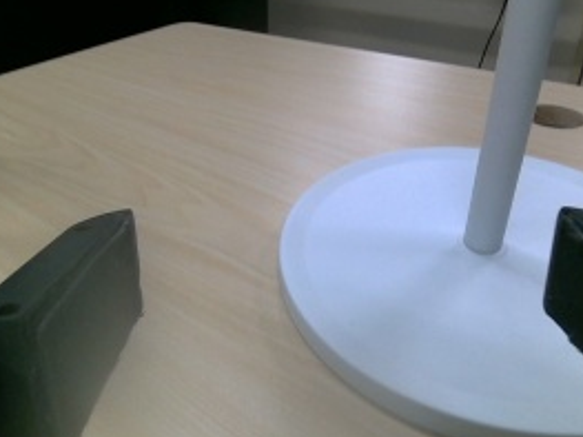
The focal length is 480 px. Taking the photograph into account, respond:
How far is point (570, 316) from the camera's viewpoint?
3.54 inches

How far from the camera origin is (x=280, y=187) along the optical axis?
31.9cm

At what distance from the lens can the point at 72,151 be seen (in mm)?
380

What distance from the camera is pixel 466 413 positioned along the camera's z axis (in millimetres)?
169

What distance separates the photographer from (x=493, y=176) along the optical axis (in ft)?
0.707

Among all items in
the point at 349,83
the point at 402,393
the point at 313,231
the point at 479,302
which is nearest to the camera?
the point at 402,393

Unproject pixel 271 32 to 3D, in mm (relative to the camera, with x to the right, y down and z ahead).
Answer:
(-83, -787, 2006)

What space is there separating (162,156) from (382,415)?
255 millimetres

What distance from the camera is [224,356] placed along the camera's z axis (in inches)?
8.25

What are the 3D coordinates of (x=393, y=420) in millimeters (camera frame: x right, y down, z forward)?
(38, 75, 181)

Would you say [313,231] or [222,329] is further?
[313,231]

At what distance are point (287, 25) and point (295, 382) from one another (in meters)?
1.948

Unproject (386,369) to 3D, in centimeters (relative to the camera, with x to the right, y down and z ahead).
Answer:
(3.7, 5.8, 18.6)

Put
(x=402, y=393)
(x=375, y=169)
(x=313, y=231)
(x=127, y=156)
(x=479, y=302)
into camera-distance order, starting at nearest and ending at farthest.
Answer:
(x=402, y=393) < (x=479, y=302) < (x=313, y=231) < (x=375, y=169) < (x=127, y=156)

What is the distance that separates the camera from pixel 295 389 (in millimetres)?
194

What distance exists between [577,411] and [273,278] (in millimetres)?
140

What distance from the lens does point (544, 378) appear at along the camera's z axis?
179 millimetres

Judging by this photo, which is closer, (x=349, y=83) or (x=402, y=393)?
(x=402, y=393)

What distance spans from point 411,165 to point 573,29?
136.6cm

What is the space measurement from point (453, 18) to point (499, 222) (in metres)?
1.536

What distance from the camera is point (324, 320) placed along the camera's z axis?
8.17 inches

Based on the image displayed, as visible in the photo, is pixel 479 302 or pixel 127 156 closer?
pixel 479 302

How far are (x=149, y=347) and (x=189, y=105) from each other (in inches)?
11.25
